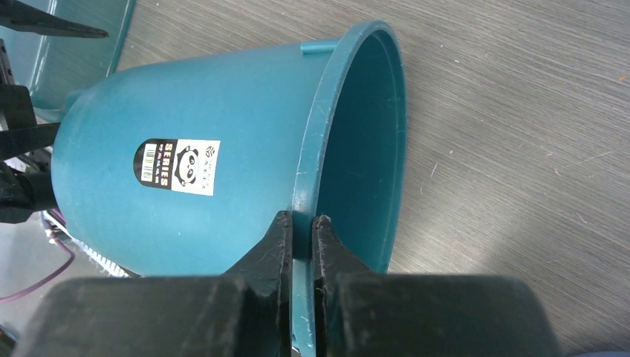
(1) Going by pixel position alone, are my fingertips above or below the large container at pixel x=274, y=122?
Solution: below
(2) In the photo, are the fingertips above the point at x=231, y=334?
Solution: yes
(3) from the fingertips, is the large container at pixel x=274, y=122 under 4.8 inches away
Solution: yes
